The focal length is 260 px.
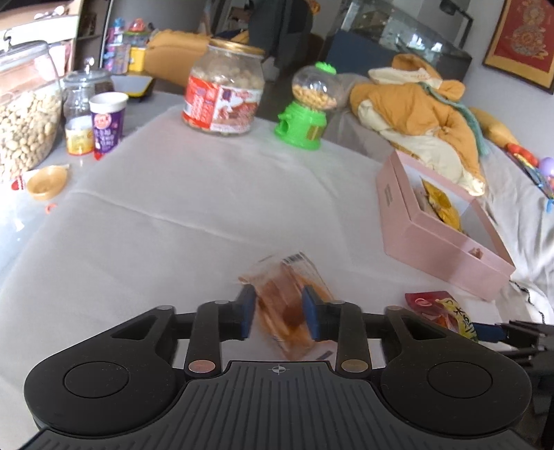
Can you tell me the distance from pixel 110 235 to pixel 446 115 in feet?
4.522

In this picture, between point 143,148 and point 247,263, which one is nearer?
point 247,263

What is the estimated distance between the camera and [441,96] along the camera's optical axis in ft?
3.229

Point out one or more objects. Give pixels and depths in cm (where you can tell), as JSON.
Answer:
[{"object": "labelled glass jar", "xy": [223, 86]}, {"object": "clear packet", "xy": [287, 305]}, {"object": "tablecloth", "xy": [193, 214], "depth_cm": 22.9}, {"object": "green plastic candy dispenser", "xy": [301, 128], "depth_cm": 40.6}]

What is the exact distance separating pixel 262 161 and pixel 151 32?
3715mm

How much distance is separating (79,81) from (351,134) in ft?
3.465

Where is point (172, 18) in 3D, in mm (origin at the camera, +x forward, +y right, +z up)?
(2594, -1540, 3071)

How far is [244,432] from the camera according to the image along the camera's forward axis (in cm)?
3.9

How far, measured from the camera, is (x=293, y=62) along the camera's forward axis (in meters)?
1.309

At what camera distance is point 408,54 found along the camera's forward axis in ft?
3.847

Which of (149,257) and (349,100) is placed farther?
(349,100)

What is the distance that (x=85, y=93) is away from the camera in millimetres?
368

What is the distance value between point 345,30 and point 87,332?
1.733 meters

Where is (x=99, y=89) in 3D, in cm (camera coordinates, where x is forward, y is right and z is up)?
(41.6, -40.3, 31.5)

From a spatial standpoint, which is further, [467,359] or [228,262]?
[228,262]

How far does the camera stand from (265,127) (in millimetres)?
441

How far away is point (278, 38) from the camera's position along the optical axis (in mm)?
1136

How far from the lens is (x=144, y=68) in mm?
1273
